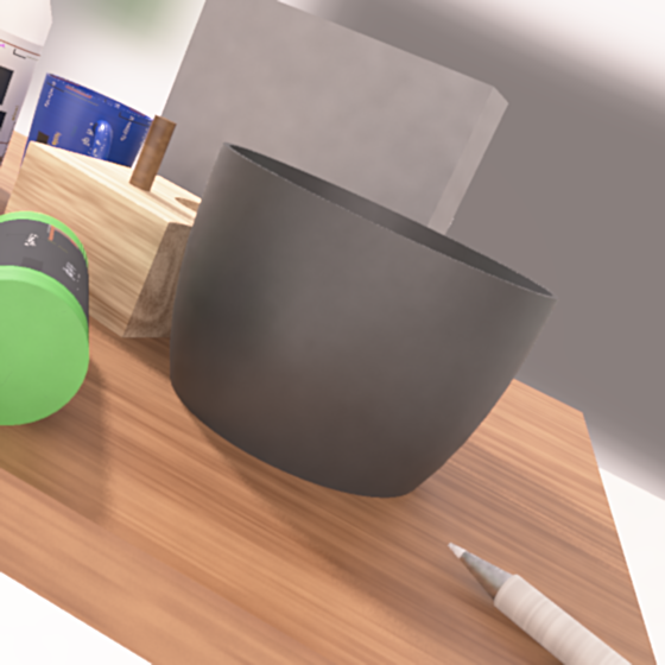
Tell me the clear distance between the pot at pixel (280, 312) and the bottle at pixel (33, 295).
Approximately 37 mm.

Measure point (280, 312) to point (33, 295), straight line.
Approximately 88 mm.

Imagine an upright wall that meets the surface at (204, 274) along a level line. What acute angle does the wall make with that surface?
Approximately 7°.

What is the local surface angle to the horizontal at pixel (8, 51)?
Approximately 90°.

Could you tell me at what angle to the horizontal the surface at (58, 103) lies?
Approximately 88°.

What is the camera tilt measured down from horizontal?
Approximately 12°.

